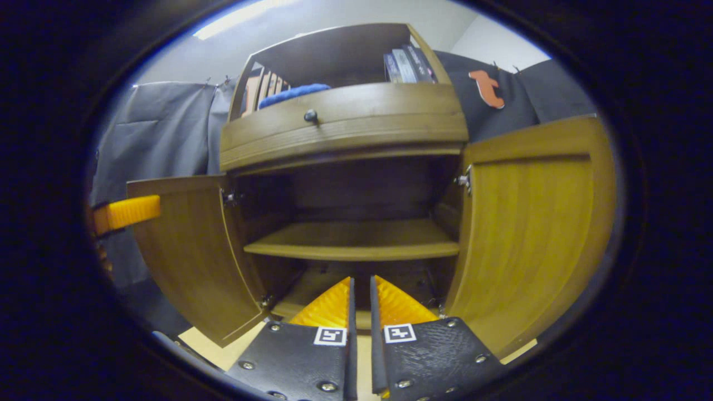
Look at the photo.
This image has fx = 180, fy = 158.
The camera sees point x=250, y=283 at a depth of 38 cm.
Of point x=412, y=189 and point x=307, y=216, nearest the camera position is point x=412, y=189.
The image puts point x=288, y=308 at a depth of 45 cm.
Comparing point x=480, y=206 and point x=368, y=177, the more distant object is point x=368, y=177.
Going straight from point x=394, y=166 to point x=288, y=308 covers 62 cm.
In this image, the depth of point x=394, y=166 is roughly 54 cm.
